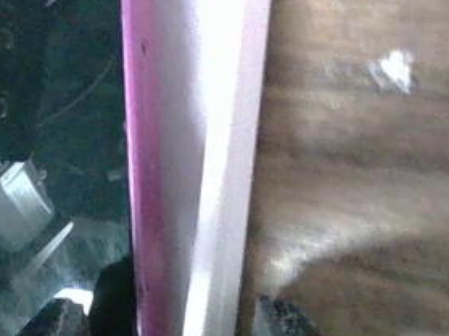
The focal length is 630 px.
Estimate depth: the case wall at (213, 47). 0.093 m
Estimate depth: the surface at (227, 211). 0.092 m
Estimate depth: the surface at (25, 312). 0.103 m
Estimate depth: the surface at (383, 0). 0.087 m
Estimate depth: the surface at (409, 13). 0.085 m
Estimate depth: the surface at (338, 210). 0.094 m
